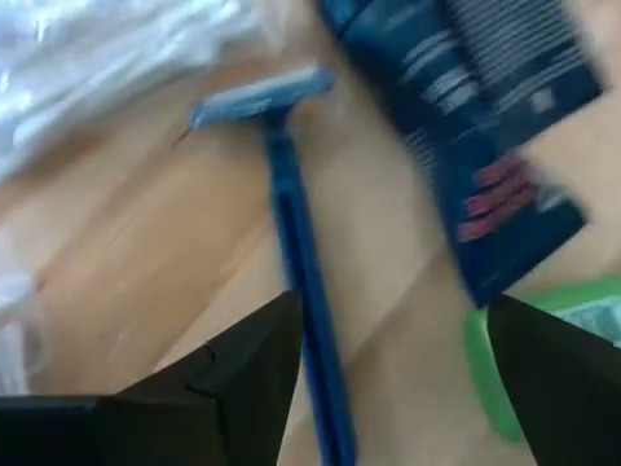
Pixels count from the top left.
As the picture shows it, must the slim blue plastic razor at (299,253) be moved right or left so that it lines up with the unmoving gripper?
right
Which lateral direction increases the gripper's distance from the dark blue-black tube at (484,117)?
left
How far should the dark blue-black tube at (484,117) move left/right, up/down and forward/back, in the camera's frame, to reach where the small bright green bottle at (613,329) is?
right by 1.5 inches, down by 2.2 inches and forward by 0.2 inches
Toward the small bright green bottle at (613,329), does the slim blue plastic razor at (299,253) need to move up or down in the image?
down
